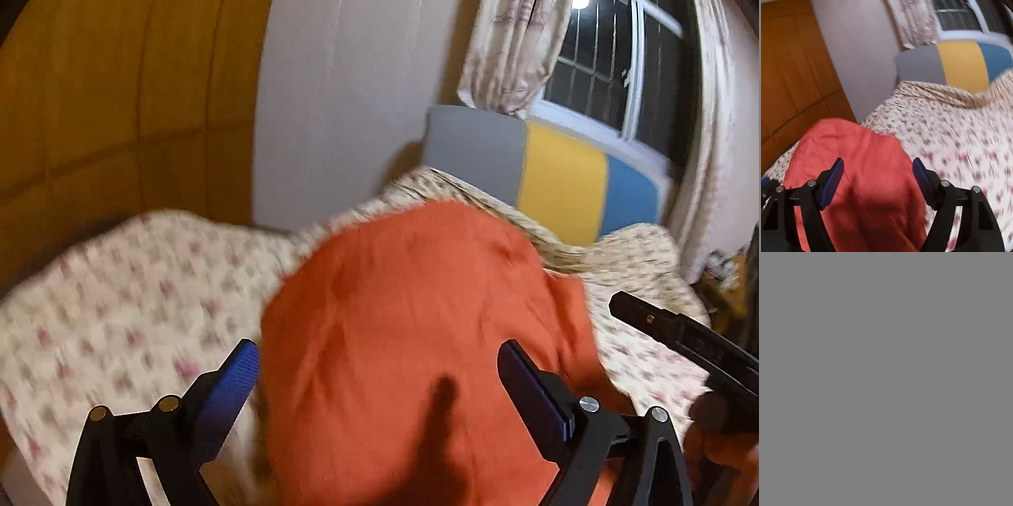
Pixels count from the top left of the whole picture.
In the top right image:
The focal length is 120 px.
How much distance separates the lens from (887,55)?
3.659 feet

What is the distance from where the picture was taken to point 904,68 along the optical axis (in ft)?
2.841

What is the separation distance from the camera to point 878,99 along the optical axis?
1477 mm

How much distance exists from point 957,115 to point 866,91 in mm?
1215

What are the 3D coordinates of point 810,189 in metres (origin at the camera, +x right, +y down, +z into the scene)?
(-0.048, 0.041, 0.057)

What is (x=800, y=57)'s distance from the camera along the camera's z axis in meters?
0.941

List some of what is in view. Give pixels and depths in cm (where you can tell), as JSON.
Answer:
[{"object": "floral sheet", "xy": [965, 136], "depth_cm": 30.6}, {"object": "wooden wardrobe", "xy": [771, 87]}]

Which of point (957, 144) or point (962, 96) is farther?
point (962, 96)

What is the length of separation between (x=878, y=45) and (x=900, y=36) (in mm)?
263

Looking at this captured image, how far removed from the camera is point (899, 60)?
0.866 meters

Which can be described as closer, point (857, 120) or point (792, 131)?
point (792, 131)

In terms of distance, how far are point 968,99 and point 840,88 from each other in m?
1.558

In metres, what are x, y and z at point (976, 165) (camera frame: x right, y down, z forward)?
(0.218, 0.091, 0.213)

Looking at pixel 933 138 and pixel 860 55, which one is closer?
pixel 933 138

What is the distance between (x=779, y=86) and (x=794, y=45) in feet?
1.856

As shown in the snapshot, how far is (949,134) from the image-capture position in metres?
0.338

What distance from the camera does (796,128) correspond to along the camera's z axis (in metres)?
0.962

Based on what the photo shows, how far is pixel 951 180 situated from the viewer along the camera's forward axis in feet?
0.700
